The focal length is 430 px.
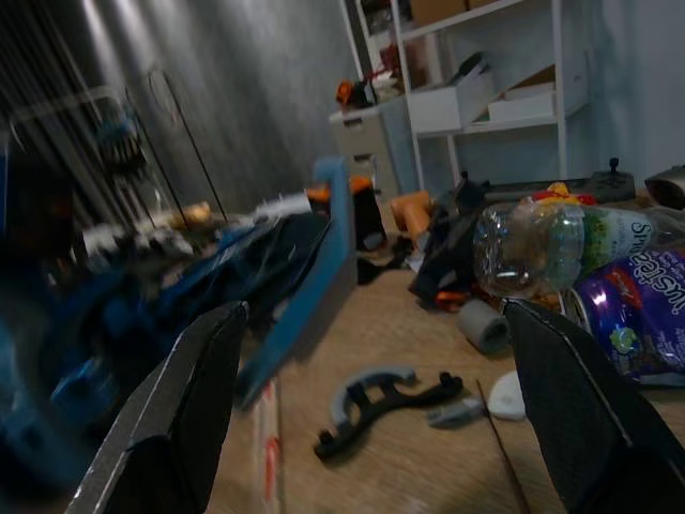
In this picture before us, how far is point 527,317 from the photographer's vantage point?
0.097 meters

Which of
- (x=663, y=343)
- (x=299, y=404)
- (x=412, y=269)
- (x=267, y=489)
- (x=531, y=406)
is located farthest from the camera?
(x=412, y=269)

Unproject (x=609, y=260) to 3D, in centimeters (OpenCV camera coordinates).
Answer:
(16.5, 0.6, 27.0)

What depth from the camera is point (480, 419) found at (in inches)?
11.49

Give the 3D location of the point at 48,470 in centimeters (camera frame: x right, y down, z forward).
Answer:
(-8.2, 6.1, 12.1)

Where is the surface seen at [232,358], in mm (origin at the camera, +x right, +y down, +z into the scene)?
(-24, 23, 94)

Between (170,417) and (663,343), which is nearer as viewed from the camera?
(170,417)

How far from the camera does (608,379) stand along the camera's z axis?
0.072 metres

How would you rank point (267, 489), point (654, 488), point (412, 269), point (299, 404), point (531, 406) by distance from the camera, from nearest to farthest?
point (654, 488) < point (531, 406) < point (267, 489) < point (299, 404) < point (412, 269)

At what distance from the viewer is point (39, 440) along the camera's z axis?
0.120m

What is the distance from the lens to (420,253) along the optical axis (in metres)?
0.580

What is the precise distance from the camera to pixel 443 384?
322 mm

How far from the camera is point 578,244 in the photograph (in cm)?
26.9

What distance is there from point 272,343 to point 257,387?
1.4 centimetres

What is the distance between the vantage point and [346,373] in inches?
15.66

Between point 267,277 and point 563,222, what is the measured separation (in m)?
0.208

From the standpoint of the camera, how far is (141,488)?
6.3cm

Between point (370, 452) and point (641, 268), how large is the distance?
0.677 ft

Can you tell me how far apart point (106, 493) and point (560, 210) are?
0.283m

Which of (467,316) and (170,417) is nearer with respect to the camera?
(170,417)

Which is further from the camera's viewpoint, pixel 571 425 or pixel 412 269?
pixel 412 269

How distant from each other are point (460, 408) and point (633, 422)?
248 millimetres

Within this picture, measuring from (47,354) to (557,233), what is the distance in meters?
0.267
